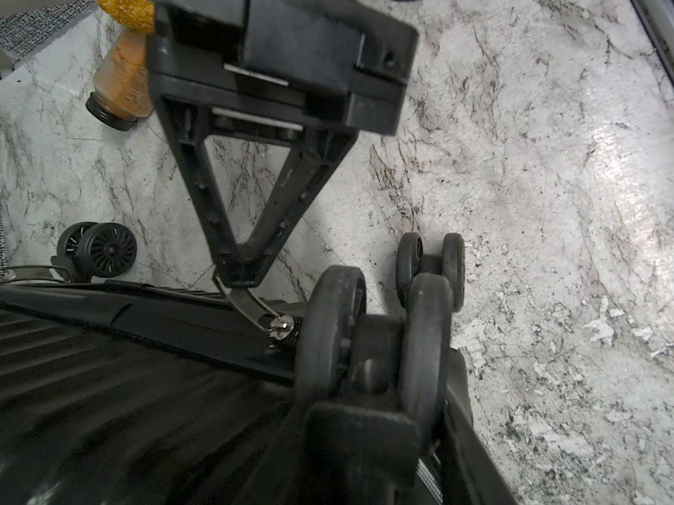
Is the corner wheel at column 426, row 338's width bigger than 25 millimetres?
No.
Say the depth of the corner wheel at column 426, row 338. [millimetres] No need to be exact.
Around 87 millimetres.
